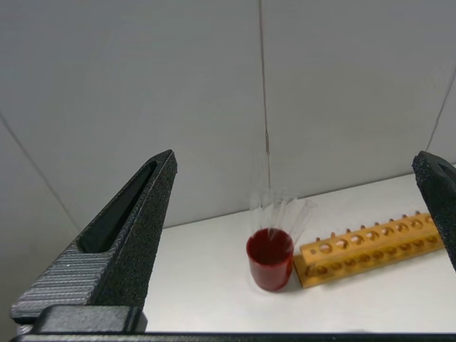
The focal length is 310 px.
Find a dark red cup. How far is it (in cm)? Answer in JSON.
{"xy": [270, 246], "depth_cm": 56.0}
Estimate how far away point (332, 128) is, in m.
0.623
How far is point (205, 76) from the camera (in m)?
0.495
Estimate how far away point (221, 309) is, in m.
0.539
